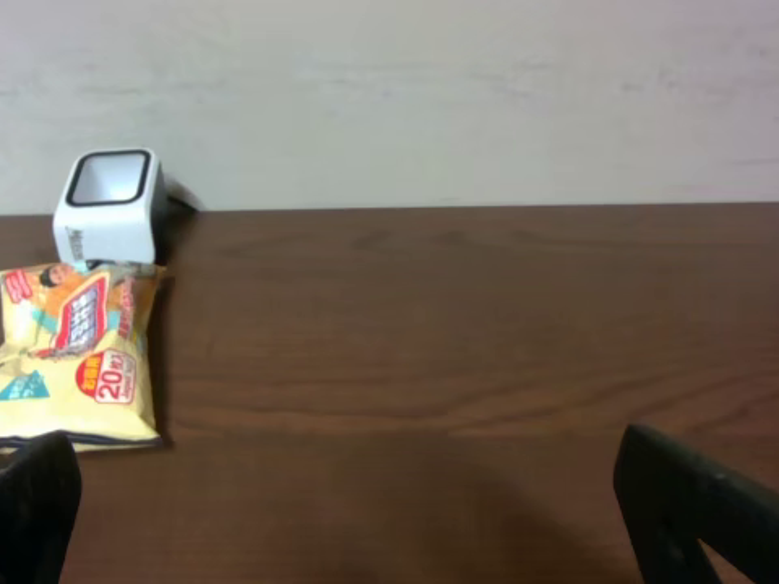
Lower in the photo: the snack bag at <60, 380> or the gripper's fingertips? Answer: In the photo, the gripper's fingertips appear lower than the snack bag at <60, 380>.
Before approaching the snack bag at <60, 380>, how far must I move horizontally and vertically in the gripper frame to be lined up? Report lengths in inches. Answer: It's 6.3 inches to the left and 4.0 inches down.
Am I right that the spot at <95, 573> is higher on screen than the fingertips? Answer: No.
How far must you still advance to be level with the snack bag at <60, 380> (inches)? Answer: 7.0 inches along the approach axis.
